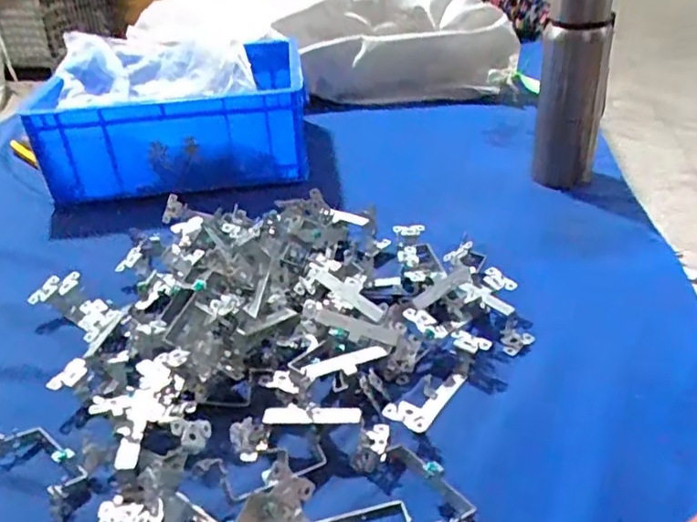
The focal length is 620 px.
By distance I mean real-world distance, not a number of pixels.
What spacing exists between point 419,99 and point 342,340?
68.3 centimetres

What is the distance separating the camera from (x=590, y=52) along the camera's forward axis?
0.656 m

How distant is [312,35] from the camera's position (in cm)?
95.9

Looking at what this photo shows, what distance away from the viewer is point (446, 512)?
1.336 feet

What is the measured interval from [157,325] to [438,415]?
0.821ft

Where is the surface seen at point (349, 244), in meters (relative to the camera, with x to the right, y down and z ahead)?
(0.001, -0.018, 0.646)

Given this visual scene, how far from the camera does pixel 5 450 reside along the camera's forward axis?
0.464 metres

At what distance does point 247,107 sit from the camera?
2.398ft

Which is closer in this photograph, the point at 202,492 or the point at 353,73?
the point at 202,492

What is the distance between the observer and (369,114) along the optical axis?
1037mm

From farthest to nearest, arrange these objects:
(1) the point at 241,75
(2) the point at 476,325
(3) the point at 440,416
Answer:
(1) the point at 241,75 → (2) the point at 476,325 → (3) the point at 440,416

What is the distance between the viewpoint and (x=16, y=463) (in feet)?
1.512

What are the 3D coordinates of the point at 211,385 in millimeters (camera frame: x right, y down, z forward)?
(-105, 96, 475)

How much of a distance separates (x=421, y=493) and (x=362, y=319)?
152mm

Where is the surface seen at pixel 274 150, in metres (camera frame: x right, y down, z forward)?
(-0.091, -0.137, 0.763)

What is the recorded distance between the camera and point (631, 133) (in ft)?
7.959

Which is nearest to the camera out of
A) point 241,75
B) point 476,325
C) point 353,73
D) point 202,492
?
point 202,492

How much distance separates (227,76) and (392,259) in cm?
34.2

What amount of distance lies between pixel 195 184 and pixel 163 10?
1.393 ft

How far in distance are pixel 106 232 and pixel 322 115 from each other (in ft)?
1.452

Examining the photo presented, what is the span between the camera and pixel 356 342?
502 mm

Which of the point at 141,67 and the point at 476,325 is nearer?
the point at 476,325

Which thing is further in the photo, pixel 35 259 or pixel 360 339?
pixel 35 259
